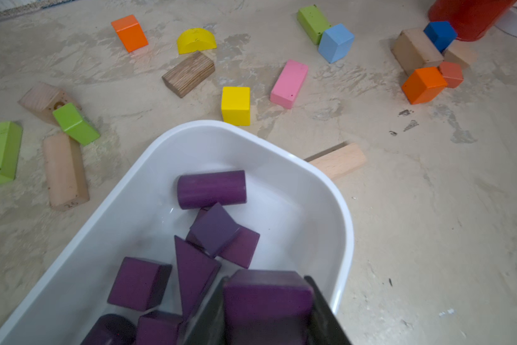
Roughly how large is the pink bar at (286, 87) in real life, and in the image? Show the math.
True span ≈ 6.1 cm
Edges: (279, 105), (298, 62)
Apparent span = √((298 − 279)² + (105 − 62)²) = 47 px
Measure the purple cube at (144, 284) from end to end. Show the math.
True span ≈ 3.6 cm
Edges: (116, 276), (164, 291)
Apparent span = √((164 − 116)² + (291 − 276)²) = 50 px
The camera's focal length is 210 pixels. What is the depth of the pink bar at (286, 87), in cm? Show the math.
Distance from the camera = focal length × true span ÷ apparent span = 210 × 6.1 ÷ 47 = 27.3 cm
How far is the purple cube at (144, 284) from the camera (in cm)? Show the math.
Distance from the camera = focal length × true span ÷ apparent span = 210 × 3.6 ÷ 50 = 15.1 cm
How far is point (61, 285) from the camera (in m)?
0.13
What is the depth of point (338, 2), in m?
0.35
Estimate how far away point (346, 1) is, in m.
0.35
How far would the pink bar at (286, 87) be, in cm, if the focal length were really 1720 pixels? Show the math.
Distance from the camera = focal length × true span ÷ apparent span = 1720 × 6.1 ÷ 47 = 223.2 cm
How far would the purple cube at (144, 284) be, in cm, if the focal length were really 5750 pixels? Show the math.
Distance from the camera = focal length × true span ÷ apparent span = 5750 × 3.6 ÷ 50 = 414.0 cm
